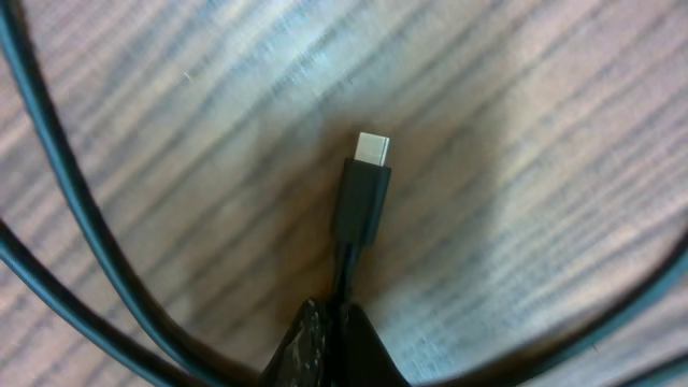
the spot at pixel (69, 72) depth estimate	3.6 inches
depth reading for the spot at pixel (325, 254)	3.8 inches
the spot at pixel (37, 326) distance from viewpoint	4.0 inches
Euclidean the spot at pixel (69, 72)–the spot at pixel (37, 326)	2.9 inches
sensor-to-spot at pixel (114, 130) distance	3.7 inches
